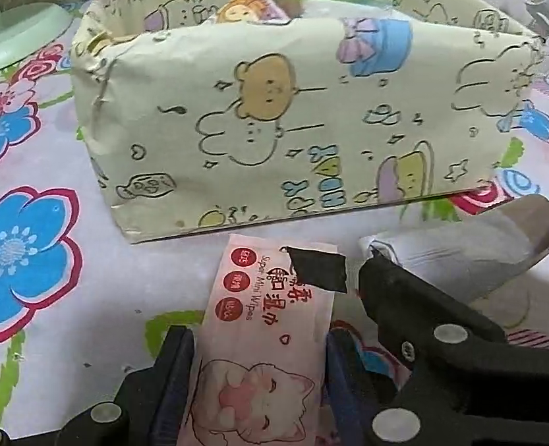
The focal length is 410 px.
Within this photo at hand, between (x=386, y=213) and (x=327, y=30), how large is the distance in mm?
107

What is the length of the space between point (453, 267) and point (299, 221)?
0.089 metres

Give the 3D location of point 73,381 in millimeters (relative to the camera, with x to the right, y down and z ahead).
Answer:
(-78, 62, 136)

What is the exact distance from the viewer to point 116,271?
6.73 inches

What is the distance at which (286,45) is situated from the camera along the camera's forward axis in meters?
0.117

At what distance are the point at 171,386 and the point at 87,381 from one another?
0.072 metres

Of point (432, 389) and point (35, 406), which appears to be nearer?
point (432, 389)

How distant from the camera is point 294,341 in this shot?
0.388ft

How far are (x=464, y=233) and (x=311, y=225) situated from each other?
0.082m

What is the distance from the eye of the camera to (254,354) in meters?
0.115

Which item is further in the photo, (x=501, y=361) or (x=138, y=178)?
(x=138, y=178)

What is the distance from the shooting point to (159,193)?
155 millimetres

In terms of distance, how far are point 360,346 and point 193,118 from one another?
0.347 feet

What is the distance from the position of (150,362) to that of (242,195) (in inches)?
3.01

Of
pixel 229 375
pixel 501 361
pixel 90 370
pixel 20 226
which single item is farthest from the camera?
pixel 20 226

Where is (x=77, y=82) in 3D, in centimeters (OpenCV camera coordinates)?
(-6.2, -4.5, 11.2)

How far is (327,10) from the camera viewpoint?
0.604 feet

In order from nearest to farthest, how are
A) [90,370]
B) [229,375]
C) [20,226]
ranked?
[229,375] → [90,370] → [20,226]

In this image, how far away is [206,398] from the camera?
10.7 cm

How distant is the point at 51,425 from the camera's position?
0.122 metres

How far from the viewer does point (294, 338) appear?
0.119 m

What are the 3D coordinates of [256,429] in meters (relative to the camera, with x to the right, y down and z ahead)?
(-0.005, 0.058, 0.103)

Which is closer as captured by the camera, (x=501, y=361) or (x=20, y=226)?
(x=501, y=361)
